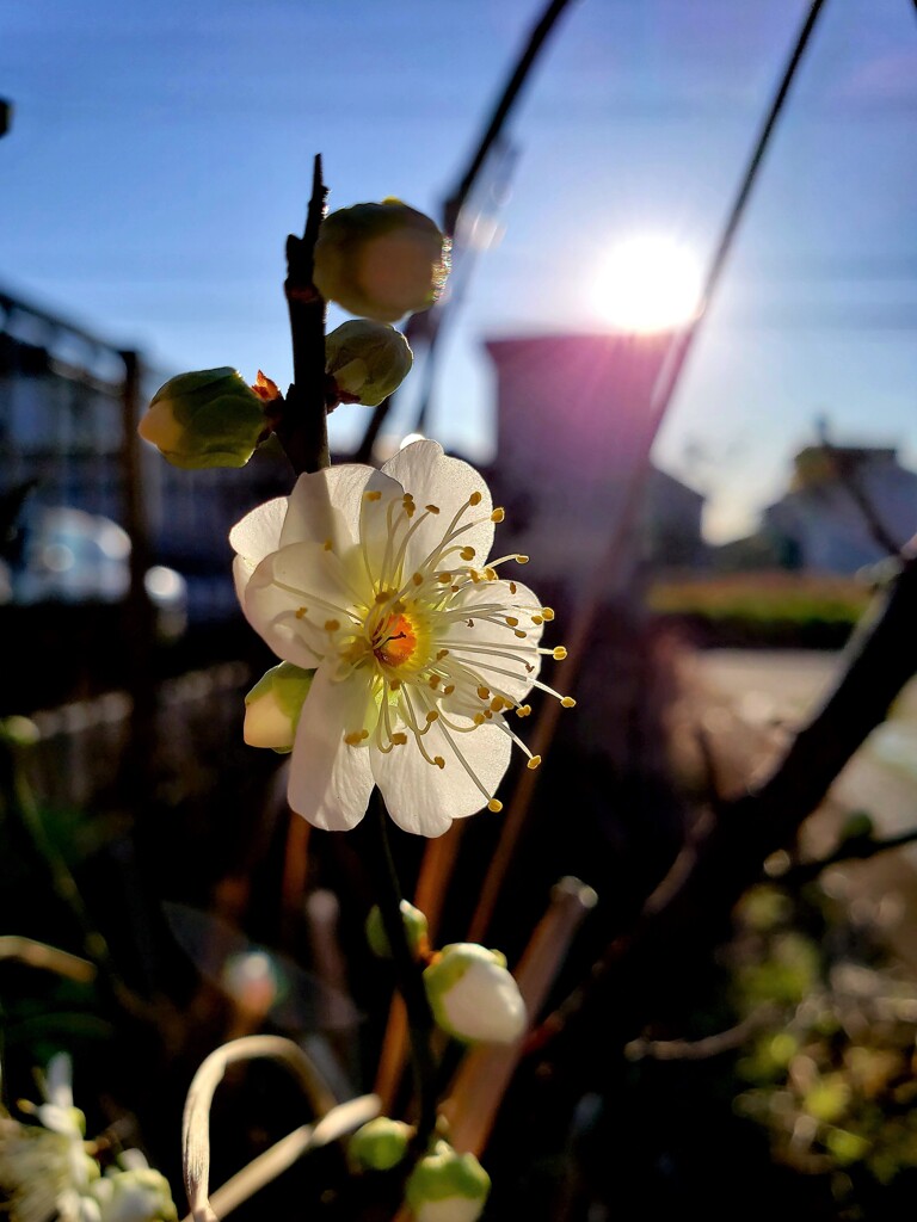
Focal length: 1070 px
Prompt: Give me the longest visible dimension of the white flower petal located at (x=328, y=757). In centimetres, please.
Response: 1.1

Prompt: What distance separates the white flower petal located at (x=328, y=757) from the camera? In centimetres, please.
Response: 7.0

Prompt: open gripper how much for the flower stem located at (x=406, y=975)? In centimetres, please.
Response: 0.2

